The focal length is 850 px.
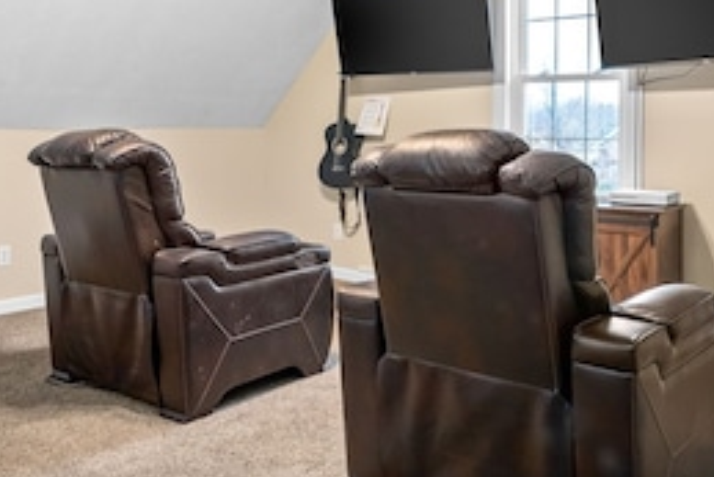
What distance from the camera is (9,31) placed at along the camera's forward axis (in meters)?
4.63

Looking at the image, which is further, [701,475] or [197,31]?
[197,31]

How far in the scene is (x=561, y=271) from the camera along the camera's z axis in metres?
2.16

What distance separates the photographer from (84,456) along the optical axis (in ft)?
10.4

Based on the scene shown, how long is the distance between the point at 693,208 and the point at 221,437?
2.73m

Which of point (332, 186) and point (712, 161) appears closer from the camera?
point (712, 161)

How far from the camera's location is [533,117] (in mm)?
5165

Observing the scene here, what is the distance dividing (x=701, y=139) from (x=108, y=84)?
357 cm

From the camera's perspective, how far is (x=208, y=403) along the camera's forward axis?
11.7 ft

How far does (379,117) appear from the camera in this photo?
587 centimetres

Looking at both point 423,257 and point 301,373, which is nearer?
point 423,257

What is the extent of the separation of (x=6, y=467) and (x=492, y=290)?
1.85 metres

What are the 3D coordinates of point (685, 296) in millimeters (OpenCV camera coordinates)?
(945, 161, 2419)

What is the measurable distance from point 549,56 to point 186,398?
296 cm

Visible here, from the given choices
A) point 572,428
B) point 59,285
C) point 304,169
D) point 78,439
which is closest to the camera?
point 572,428

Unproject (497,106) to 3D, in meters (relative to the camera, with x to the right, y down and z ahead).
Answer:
(0.89, -0.84, 5.25)

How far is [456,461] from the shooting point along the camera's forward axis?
248cm

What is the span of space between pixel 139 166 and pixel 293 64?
9.98 ft

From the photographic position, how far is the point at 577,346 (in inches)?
83.0

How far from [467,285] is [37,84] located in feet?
12.2

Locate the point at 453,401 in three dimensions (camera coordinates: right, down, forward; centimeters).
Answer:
(28, 44, 244)

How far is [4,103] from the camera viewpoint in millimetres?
5140

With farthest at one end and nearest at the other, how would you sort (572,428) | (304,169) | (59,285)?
(304,169), (59,285), (572,428)
